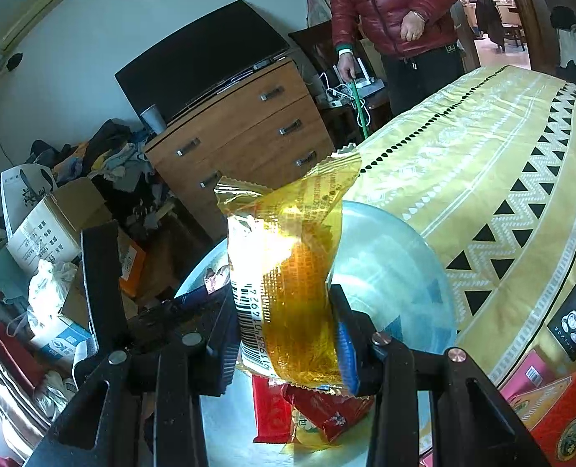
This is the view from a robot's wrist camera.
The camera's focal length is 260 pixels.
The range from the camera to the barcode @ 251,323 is 0.099 meters.
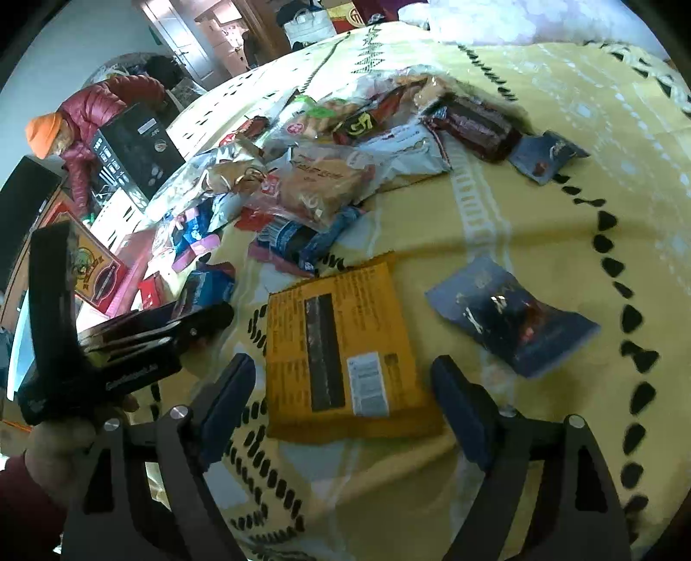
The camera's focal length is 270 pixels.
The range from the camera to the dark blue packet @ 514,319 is 0.102 meters.
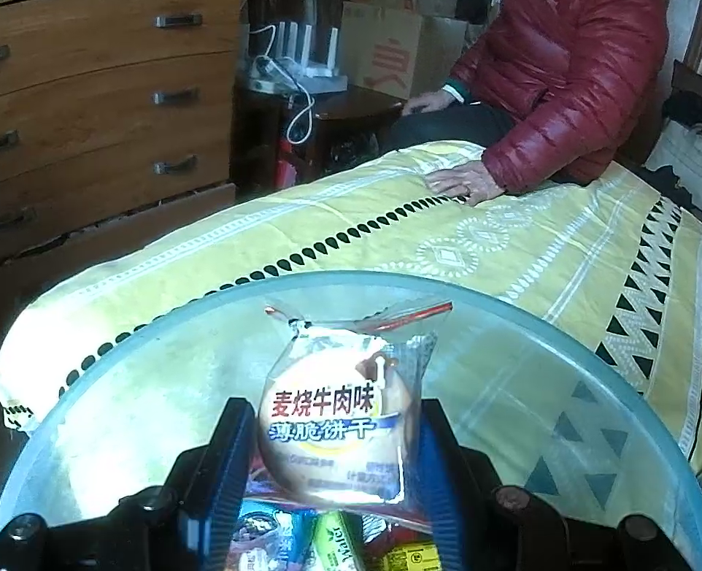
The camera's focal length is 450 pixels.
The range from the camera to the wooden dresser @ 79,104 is 0.701 meters.
